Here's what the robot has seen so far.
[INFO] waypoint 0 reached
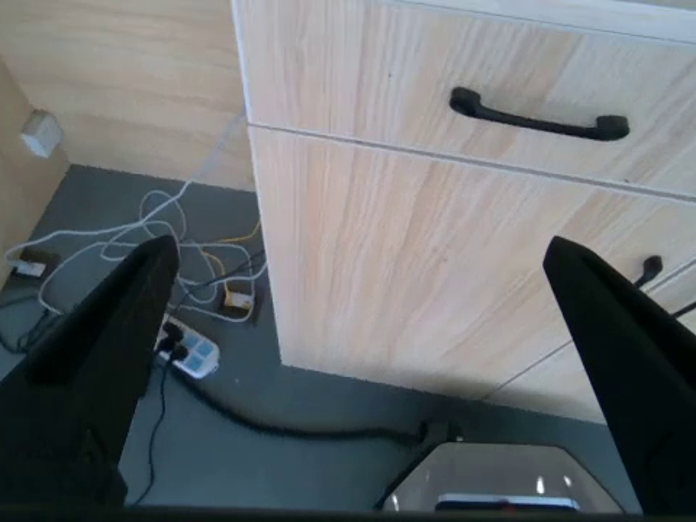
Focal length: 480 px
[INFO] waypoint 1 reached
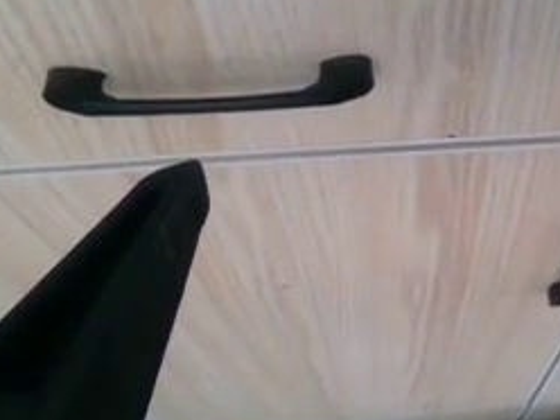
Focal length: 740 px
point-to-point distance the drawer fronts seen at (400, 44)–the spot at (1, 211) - 23.1 cm.
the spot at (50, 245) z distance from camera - 45.2 cm.
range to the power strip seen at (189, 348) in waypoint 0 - 100.6 cm.
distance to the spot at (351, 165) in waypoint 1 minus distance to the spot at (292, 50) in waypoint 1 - 7.3 cm.
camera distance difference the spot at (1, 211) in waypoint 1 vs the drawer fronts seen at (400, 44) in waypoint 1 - 12.6 cm.
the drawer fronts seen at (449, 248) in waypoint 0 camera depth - 52.5 cm.
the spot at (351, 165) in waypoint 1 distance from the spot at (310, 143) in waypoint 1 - 2.8 cm.
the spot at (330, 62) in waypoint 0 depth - 34.0 cm.
